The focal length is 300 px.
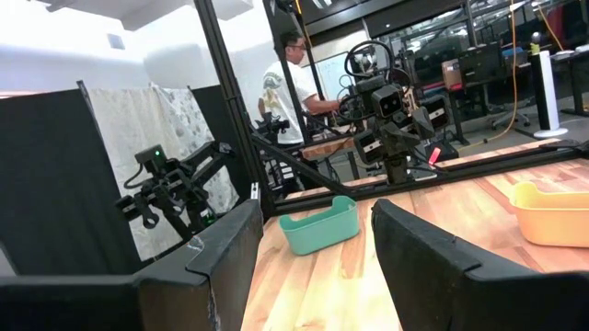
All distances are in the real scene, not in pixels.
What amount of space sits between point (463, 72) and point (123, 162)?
155.79 inches

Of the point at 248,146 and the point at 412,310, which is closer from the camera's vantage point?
the point at 412,310

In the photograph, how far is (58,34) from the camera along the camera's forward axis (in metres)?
2.798

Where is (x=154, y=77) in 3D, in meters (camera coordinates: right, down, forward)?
(-1.714, -1.054, 3.661)

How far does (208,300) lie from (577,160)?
81.8cm

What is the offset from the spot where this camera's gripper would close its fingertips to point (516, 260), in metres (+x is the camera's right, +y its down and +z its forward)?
(0.278, 0.108, 0.274)

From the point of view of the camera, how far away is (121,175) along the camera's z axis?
254.6 cm

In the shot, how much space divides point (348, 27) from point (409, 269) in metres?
4.690

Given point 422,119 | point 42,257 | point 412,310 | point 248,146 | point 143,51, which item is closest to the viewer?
point 412,310

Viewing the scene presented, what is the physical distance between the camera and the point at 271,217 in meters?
0.843

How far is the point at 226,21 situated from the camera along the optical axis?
138.86 inches

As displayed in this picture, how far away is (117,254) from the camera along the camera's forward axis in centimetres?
233.0

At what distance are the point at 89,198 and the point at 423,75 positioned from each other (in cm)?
409.9

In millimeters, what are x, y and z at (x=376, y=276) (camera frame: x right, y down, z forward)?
(123, 167, 441)

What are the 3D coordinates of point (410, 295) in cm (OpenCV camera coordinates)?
(3.1, 3.6, 8.0)

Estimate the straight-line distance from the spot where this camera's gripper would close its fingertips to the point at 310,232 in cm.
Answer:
46.0

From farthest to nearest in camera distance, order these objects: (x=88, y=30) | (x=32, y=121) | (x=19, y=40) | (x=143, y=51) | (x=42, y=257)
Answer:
(x=143, y=51) → (x=88, y=30) → (x=19, y=40) → (x=32, y=121) → (x=42, y=257)

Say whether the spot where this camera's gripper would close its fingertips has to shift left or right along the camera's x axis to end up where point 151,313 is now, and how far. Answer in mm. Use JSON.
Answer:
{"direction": "left", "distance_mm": 28}

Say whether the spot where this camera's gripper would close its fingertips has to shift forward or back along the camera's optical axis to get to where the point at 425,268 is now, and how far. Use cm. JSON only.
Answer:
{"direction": "back", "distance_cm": 3.6}

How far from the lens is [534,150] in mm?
691

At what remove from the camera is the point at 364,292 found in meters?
0.412

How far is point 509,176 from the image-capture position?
2.069 feet

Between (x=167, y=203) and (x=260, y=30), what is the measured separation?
3.109m

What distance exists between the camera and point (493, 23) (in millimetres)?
3798

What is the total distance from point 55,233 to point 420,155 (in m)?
2.312

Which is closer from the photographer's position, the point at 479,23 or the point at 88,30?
the point at 88,30

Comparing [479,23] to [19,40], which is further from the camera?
[479,23]
